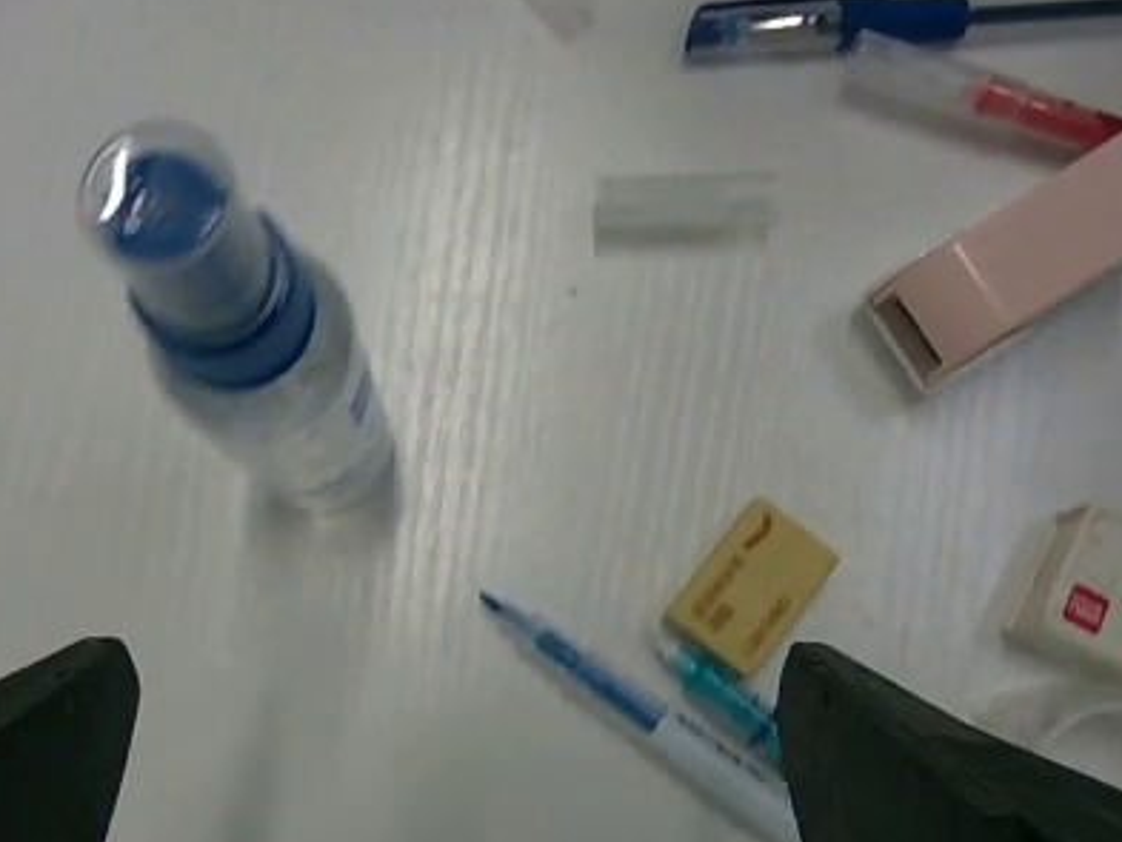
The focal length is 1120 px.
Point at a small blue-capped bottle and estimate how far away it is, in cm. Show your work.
Position in the image: (246, 318)
Opposite edges: (167, 383), (307, 258)
Size in the image = √((307 - 167)² + (383 - 258)²) = 188 px
Real size ≈ 2.5 cm
Distance = focal length × real size / size in the image = 1120 × 2.5 / 188 = 14.9 cm
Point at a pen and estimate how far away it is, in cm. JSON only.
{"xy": [800, 24], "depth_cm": 25.3}
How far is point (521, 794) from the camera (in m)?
0.23
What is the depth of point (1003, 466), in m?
0.24
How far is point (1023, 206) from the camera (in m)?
0.22
